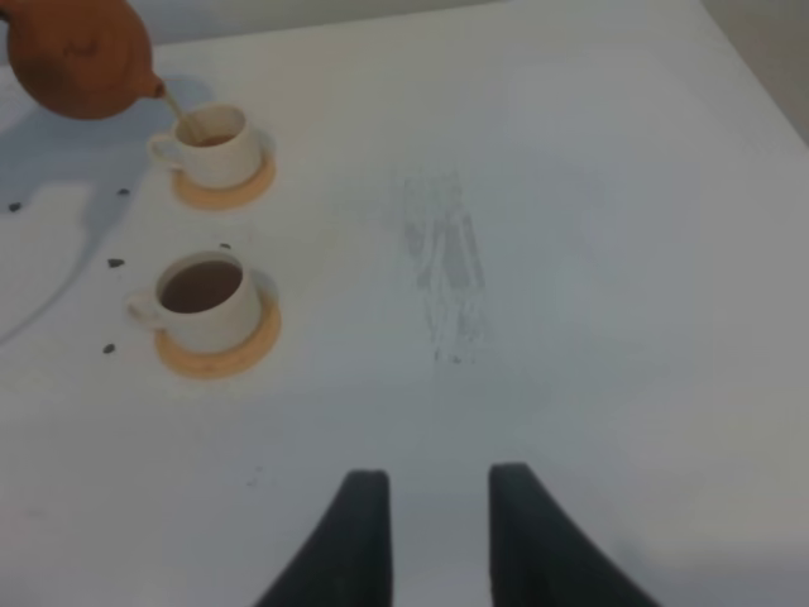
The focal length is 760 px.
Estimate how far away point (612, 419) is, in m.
0.383
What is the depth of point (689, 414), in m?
0.381
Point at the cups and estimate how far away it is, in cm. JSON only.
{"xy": [202, 301], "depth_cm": 42.3}
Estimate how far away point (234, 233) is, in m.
0.498
